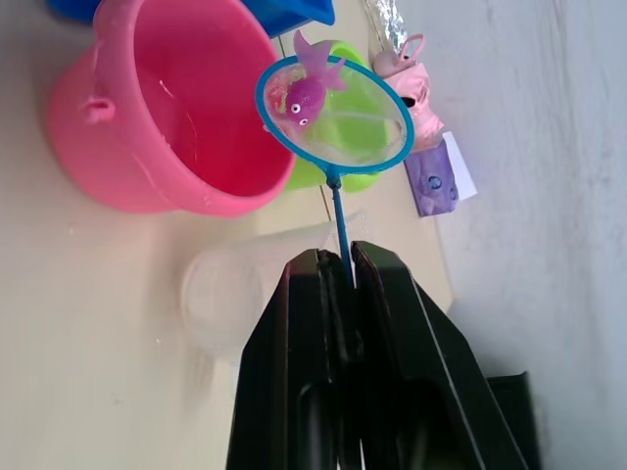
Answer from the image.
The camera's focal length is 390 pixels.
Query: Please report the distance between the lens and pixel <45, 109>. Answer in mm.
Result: about 204 mm
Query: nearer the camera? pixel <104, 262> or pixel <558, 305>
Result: pixel <104, 262>
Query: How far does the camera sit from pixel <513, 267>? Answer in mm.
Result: about 783 mm
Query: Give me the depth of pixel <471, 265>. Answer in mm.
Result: about 819 mm
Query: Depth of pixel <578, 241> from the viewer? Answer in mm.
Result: about 715 mm
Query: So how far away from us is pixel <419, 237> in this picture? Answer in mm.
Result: about 717 mm
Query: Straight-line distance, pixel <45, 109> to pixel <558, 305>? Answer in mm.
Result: about 876 mm
